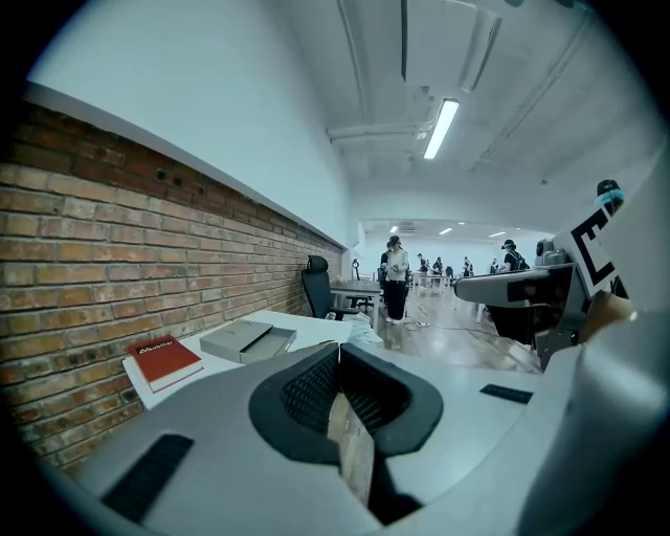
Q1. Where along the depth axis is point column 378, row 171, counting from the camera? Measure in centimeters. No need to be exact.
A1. 310

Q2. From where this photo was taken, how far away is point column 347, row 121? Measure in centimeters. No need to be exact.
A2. 157

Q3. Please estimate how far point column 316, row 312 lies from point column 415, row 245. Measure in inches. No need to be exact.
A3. 173

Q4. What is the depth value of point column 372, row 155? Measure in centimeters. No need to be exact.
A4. 253

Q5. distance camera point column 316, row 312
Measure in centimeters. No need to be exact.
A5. 132

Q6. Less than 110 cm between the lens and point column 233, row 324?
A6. yep

